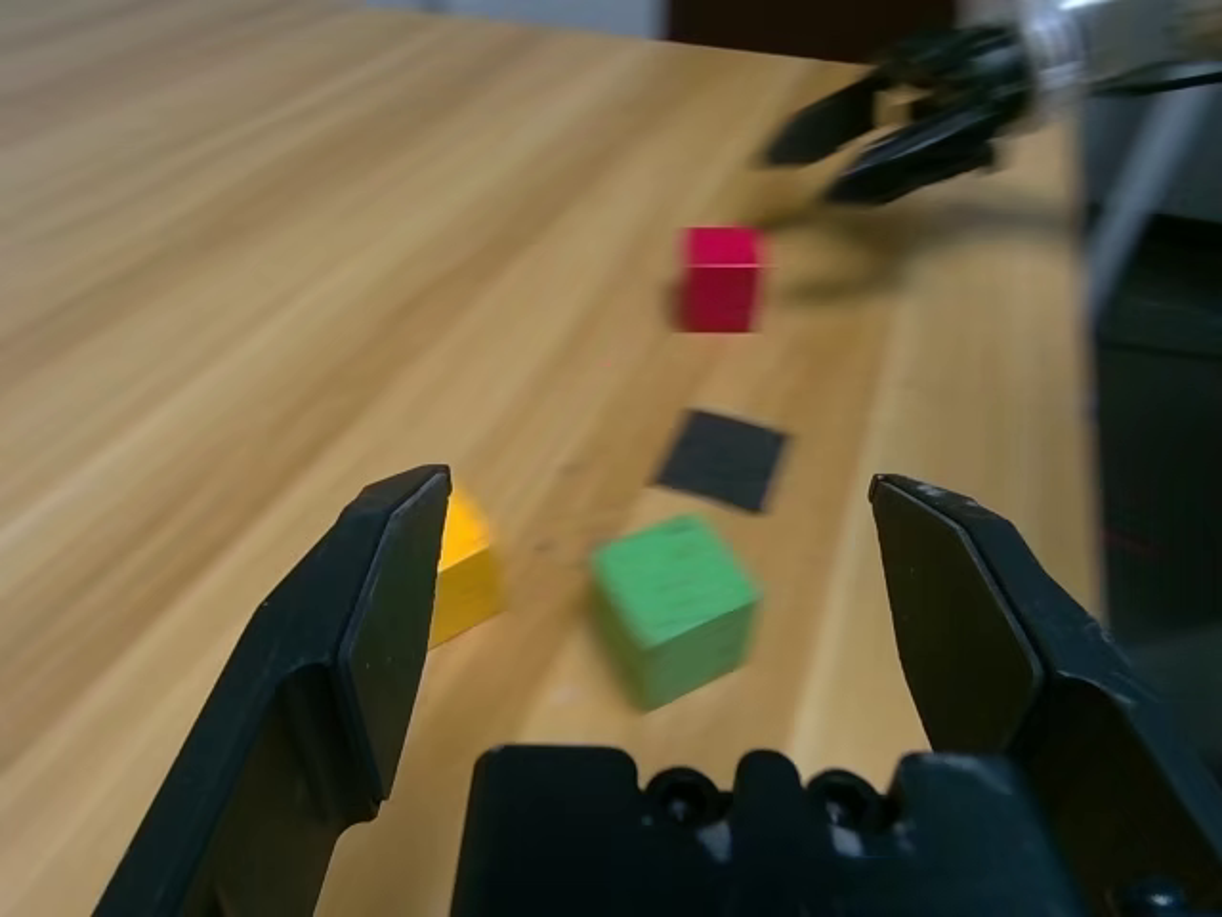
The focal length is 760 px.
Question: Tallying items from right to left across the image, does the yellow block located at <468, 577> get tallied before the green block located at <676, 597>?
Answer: no

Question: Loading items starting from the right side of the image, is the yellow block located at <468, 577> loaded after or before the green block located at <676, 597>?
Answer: after

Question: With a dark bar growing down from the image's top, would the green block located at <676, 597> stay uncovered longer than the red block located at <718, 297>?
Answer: yes

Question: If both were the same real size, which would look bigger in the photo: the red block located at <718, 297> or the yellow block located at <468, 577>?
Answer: the yellow block

